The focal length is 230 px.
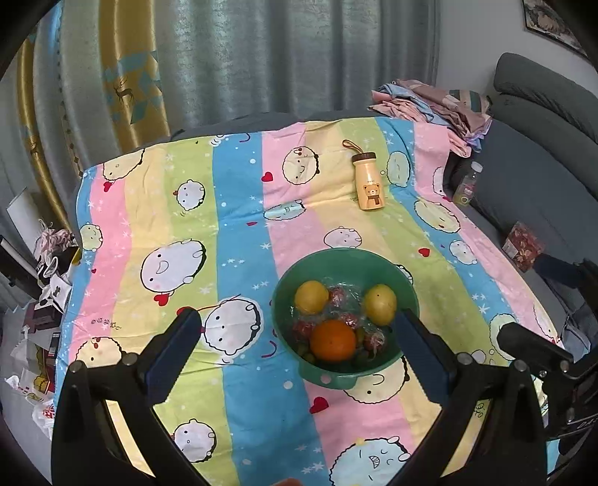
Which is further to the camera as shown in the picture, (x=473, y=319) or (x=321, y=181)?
(x=321, y=181)

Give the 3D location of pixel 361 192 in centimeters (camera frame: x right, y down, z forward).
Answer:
(15.0, -12.7, 53.9)

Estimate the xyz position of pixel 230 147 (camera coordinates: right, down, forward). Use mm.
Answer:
(-167, -233, 501)

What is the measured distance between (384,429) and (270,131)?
64.2cm

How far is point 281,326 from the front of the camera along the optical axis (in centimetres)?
29.5

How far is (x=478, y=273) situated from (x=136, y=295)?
764mm

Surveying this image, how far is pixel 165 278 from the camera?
41.9 centimetres

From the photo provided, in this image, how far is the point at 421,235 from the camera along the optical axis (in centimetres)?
49.9

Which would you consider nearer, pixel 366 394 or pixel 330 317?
pixel 366 394

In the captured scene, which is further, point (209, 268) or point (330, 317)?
point (209, 268)

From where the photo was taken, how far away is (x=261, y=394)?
0.272 metres

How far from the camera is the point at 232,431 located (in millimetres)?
227

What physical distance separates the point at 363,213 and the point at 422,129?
34.3cm

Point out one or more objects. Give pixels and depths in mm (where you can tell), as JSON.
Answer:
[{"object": "green bowl", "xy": [336, 257], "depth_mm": 370}, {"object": "striped cartoon blanket", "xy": [239, 224], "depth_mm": 546}, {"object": "yellow bear bottle", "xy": [368, 183], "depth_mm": 522}, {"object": "yellow-green fruit", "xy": [379, 304], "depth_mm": 320}, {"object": "yellow lemon", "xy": [311, 297], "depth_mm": 344}, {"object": "grey sofa", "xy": [523, 168]}]

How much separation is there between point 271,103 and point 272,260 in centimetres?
69.5

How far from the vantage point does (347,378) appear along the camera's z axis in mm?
223

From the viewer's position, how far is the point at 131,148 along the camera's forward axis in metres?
0.678

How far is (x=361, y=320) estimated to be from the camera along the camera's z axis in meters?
0.338
